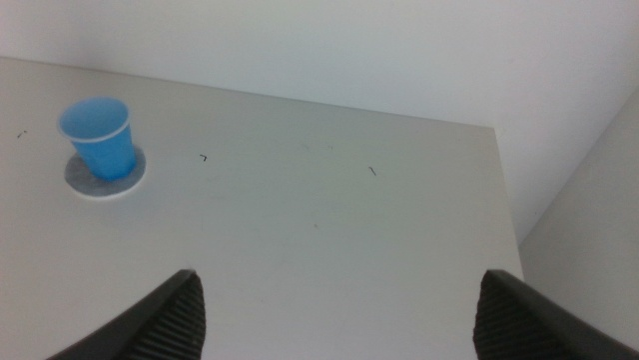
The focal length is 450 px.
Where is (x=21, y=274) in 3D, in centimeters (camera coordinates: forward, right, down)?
(44.1, -28.4, 9.0)

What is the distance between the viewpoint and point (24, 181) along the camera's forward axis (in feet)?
1.695

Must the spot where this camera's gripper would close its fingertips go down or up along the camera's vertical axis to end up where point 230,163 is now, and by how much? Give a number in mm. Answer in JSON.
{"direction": "up", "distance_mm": 55}

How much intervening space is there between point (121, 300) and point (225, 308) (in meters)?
0.098

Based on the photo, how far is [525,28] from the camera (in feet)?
1.729

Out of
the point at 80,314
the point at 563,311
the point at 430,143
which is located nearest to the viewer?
the point at 563,311

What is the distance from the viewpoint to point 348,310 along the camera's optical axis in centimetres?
43.8

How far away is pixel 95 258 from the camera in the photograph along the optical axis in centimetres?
45.8

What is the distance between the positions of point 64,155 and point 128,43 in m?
0.180

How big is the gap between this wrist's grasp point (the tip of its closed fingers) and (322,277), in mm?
348

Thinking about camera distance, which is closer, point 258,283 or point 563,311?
point 563,311

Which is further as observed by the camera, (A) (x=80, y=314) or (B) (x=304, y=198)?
(B) (x=304, y=198)

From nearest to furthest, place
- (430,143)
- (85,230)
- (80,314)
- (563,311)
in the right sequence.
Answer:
(563,311) → (80,314) → (85,230) → (430,143)

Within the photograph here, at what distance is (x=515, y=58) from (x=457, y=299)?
0.306 metres

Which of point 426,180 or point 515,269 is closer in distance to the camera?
point 515,269

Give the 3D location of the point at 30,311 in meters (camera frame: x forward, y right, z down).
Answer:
(0.416, -0.260, 0.119)

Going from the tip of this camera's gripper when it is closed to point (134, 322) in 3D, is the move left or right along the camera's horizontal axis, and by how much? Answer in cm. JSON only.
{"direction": "left", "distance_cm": 4.2}

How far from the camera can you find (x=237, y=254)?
1.549 feet

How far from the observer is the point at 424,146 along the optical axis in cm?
60.3

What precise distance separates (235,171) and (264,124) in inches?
3.67

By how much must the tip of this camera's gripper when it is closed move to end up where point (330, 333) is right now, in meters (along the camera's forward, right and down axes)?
(0.303, 0.010, 0.109)

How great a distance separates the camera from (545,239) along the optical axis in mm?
750

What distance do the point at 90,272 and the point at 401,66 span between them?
0.434m

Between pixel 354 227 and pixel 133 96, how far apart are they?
1.195 feet

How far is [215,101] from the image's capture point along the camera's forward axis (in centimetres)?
63.6

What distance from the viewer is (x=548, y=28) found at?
0.523 meters

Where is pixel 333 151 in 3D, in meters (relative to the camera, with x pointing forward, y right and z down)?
(0.585, 0.027, -0.040)
